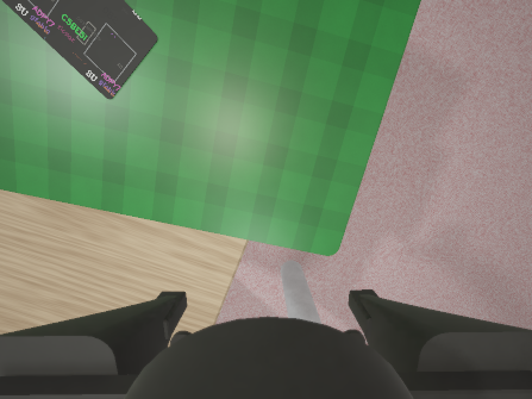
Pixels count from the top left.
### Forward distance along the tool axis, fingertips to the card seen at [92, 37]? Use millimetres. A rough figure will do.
98 millimetres

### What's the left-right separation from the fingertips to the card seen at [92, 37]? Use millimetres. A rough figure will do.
Left by 113 millimetres

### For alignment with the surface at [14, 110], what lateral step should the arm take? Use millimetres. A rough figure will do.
Left by 174 millimetres

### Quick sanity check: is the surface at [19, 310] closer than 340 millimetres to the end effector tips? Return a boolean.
True

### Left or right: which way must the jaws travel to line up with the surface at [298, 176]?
Right

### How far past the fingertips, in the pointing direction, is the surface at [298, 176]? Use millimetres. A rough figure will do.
106 millimetres

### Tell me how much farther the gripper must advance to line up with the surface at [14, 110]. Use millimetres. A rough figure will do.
99 millimetres

